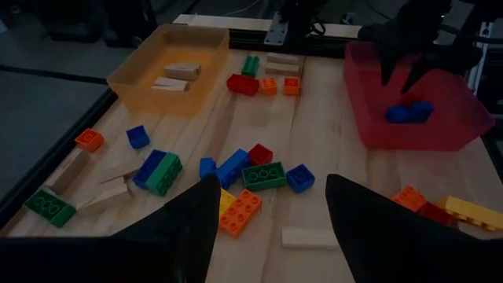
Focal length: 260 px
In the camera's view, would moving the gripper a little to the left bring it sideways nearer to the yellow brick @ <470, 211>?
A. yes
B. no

B. no

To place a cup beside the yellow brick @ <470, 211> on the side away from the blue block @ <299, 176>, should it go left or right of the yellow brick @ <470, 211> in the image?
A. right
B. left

A. right

